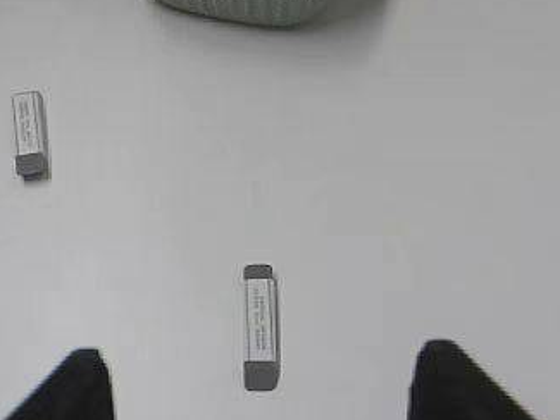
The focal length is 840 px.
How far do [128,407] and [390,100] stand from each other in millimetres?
233

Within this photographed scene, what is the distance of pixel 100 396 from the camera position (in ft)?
0.349

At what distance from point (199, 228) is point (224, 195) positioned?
0.99 inches

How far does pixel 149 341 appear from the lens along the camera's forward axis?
1.394ft

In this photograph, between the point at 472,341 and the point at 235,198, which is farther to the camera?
the point at 235,198

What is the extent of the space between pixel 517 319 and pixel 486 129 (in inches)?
4.70

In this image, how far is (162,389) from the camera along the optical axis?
0.412 meters

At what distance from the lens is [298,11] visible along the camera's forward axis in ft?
1.705

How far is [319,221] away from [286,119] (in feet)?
0.235

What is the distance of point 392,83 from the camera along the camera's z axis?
0.511 meters

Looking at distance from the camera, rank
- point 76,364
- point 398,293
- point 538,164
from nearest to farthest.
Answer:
point 76,364 < point 398,293 < point 538,164

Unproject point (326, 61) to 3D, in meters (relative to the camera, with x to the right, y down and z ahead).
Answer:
(0.029, -0.091, 0.521)

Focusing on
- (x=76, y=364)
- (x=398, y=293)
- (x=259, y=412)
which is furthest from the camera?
(x=398, y=293)

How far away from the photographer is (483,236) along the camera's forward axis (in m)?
0.456

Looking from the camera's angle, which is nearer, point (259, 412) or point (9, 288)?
point (259, 412)

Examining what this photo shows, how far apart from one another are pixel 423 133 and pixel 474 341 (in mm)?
130

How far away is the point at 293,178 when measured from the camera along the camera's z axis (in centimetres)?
47.6

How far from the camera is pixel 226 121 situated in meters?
0.497

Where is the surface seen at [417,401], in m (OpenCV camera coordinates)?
(0.019, 0.026, 0.114)

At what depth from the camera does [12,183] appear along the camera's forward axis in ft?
1.555

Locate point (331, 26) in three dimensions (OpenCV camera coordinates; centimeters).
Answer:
(3.2, -11.5, 53.5)

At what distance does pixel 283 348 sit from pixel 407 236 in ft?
0.306

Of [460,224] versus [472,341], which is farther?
[460,224]
